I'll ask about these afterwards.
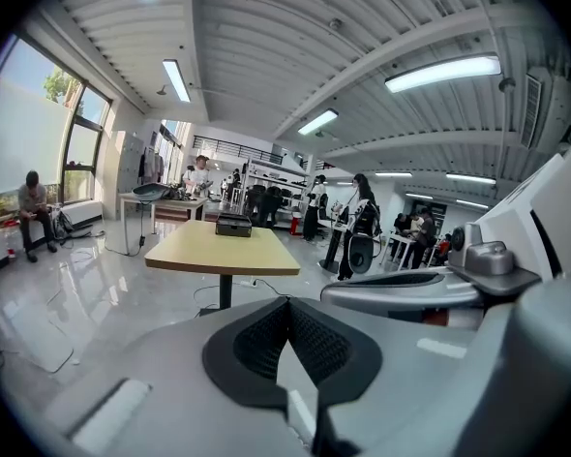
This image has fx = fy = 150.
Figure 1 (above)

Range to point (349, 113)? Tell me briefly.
Roughly 14.63 meters from the viewpoint.
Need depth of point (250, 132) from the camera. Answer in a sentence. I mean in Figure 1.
Point (250, 132) sits about 22.31 meters away.
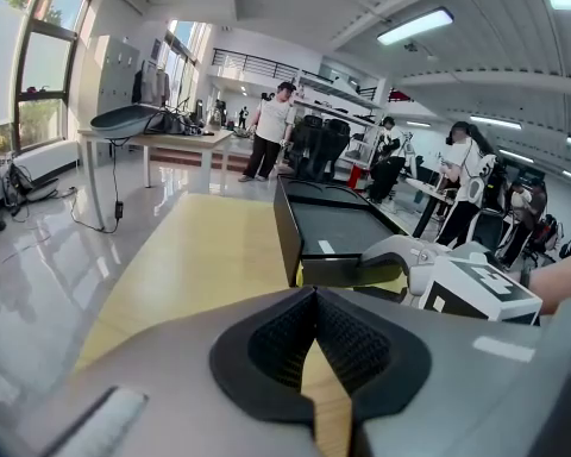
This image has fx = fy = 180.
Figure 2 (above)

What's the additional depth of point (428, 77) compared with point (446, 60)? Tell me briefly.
Looks like 3.85 meters.
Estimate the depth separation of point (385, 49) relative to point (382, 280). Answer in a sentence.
Depth difference is 9.63 meters.
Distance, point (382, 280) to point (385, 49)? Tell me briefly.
23.82 meters
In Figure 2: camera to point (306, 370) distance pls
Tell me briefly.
1.27 meters.
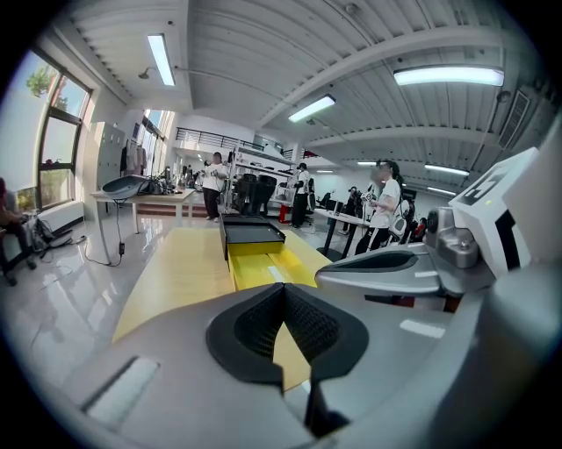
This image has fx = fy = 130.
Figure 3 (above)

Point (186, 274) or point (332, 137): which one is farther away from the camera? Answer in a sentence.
It would be point (332, 137).
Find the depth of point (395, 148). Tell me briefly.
About 17.92 meters.
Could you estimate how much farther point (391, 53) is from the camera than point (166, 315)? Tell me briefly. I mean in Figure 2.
Something like 10.53 meters.
